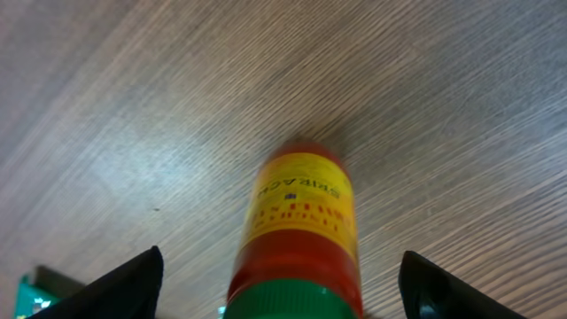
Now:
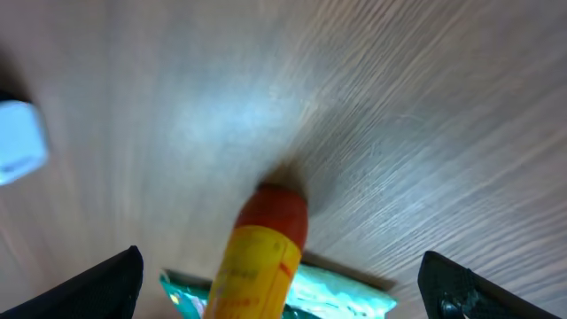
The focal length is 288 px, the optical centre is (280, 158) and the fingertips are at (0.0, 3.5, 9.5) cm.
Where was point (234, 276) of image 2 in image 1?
[309, 186]
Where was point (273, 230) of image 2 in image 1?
[336, 168]
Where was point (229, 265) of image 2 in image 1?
[295, 177]
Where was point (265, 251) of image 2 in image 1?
[338, 180]
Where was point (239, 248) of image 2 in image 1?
[303, 167]
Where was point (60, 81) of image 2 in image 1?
out of view
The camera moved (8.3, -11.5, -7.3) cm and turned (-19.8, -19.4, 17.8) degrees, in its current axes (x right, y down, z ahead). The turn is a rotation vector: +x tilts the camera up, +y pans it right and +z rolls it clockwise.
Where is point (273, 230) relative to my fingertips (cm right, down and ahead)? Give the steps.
Match in image 1: (336, 168)
Lens distortion: small
With the camera's turn undone = (336, 168) rotated by (19.8, 19.4, -17.8) degrees = (439, 21)
Parallax in y = 21 - 230 = -209 px
Pixels from centre = 21 - 158 = -137 px
Depth = (focal length * move down - pixels from centre * move ahead) / parallax = (288 * (-11.5) - (-137) * (-7.3)) / (-209) = (-3312 - 1000.1) / (-209) = -4312.1 / (-209) = 20.6 cm
Right of the camera = (x - centre x) * depth / focal length = (273 - 280) * 20.6 / 288 = -0.5 cm
Down from the camera = (y - centre y) * depth / focal length = (230 - 158) * 20.6 / 288 = 5.2 cm
Offset = (right, down, depth) - fingertips = (-0.5, 5.2, 20.6) - (0.0, 3.5, 9.5) = (-0.5, 1.7, 11.1) cm
Between the fingers? no
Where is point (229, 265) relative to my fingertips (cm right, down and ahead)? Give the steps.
Match in image 1: (295, 177)
Lens distortion: small
With the camera's turn undone = (295, 177) rotated by (19.8, 19.4, -17.8) degrees = (390, 50)
Parallax in y = 50 - 265 = -215 px
Pixels from centre = 50 - 158 = -108 px
Depth = (focal length * move down - pixels from centre * move ahead) / parallax = (288 * (-11.5) - (-108) * (-7.3)) / (-215) = (-3312 - 788.4) / (-215) = -4100.4 / (-215) = 19.1 cm
Right of the camera = (x - centre x) * depth / focal length = (229 - 280) * 19.1 / 288 = -3.4 cm
Down from the camera = (y - centre y) * depth / focal length = (265 - 158) * 19.1 / 288 = 7.1 cm
Offset = (right, down, depth) - fingertips = (-3.4, 7.1, 19.1) - (0.0, 3.5, 9.5) = (-3.4, 3.6, 9.6) cm
Between the fingers? no
